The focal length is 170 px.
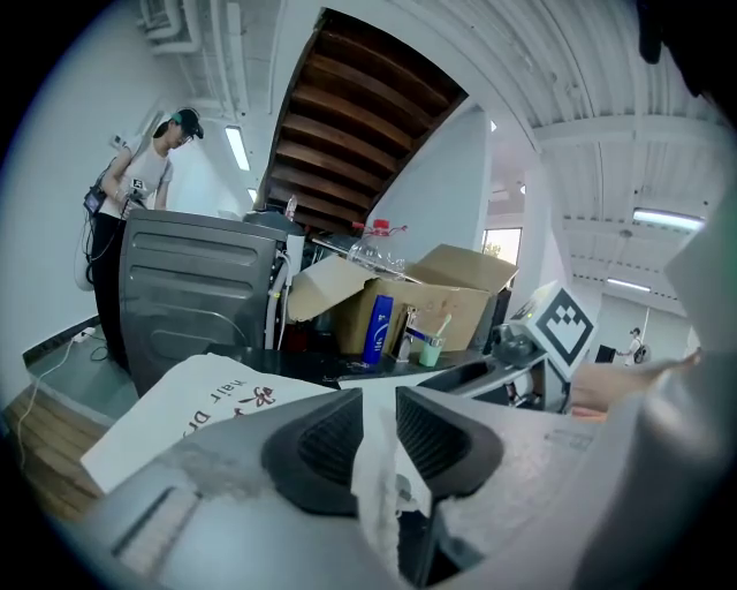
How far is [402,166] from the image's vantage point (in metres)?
1.460

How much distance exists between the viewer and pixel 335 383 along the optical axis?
1.051 ft

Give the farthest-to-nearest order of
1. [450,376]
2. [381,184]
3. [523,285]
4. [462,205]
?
1. [381,184]
2. [523,285]
3. [462,205]
4. [450,376]

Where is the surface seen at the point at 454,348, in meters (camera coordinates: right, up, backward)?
(0.356, -0.219, -0.705)

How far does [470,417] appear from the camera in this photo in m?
0.061

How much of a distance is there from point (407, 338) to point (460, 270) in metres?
0.596

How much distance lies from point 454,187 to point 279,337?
1422mm

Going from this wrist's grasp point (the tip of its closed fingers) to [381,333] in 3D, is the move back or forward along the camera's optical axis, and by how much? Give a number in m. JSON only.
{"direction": "forward", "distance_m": 0.328}

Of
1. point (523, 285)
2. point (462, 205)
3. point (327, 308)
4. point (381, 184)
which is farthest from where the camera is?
point (381, 184)

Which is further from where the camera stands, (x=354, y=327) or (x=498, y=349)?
(x=354, y=327)

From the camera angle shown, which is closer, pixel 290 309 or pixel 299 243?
pixel 290 309

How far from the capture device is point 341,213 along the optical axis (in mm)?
2000

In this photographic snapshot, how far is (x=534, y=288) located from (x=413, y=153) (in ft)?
5.368

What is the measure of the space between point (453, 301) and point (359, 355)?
36.9 centimetres

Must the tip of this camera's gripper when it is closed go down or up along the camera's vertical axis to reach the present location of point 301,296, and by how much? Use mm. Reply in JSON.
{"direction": "up", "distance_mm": 59}

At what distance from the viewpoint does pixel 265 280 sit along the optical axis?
0.441 m

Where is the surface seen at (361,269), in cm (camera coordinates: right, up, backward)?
(-3.6, 9.1, -52.8)

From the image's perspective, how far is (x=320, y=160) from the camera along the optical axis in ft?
4.547

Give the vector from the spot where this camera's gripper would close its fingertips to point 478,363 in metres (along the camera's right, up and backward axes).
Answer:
(0.121, -0.026, -0.076)

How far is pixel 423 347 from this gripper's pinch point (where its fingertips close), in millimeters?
438

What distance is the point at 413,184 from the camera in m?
1.462

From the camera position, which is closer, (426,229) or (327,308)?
(327,308)

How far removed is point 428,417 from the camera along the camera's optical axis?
2.92 inches

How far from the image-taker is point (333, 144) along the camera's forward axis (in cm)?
124.9

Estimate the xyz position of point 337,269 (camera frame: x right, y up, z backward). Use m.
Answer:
(-0.122, 0.103, -0.594)

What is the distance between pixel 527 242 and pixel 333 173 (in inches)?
79.04

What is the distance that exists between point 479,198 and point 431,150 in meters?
0.852
